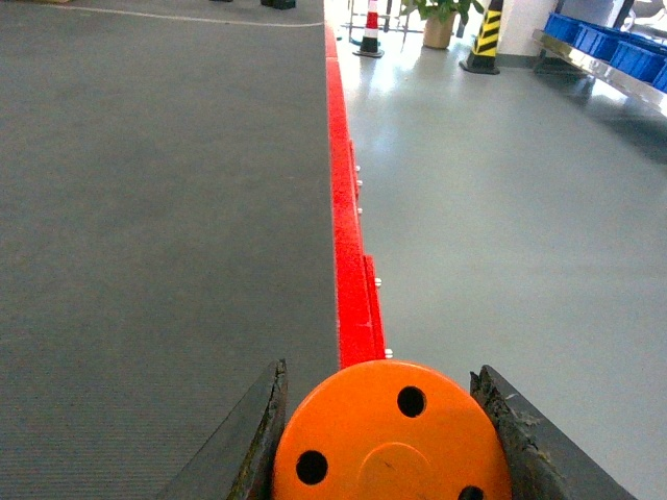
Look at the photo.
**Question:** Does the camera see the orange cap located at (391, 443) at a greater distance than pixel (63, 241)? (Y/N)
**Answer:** N.

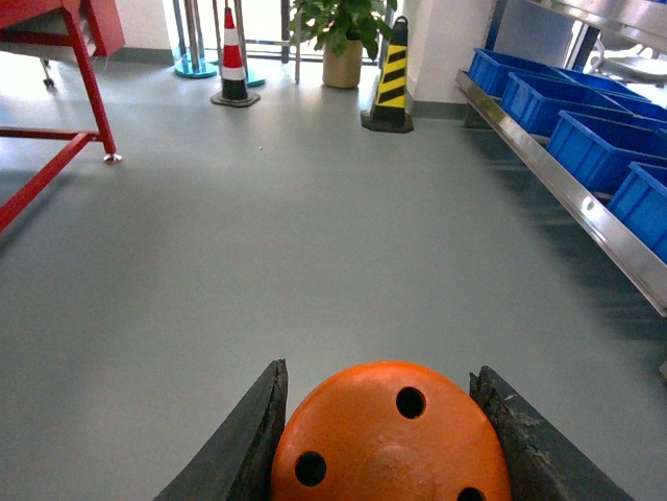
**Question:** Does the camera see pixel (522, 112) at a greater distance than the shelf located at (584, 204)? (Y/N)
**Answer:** Y.

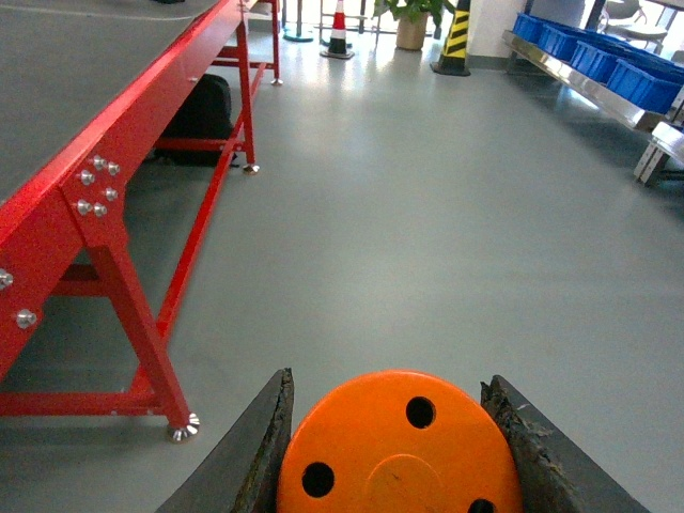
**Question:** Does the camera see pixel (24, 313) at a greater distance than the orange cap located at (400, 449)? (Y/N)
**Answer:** Y.

